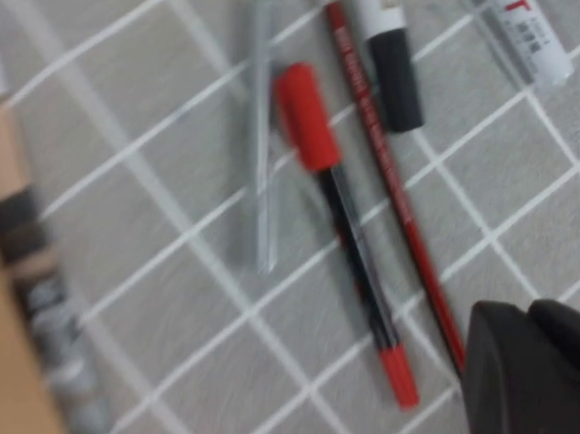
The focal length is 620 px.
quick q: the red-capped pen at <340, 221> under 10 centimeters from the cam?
no
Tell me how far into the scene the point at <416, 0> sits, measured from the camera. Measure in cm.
It's about 25.3 centimeters away.
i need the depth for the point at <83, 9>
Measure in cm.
Close to 23.2 centimeters.
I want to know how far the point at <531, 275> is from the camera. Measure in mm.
The camera is 261 millimeters from the point at <531, 275>.
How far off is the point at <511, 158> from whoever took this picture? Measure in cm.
That's 25.9 centimeters.
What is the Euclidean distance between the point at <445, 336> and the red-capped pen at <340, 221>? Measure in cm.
About 6.5 centimeters apart.
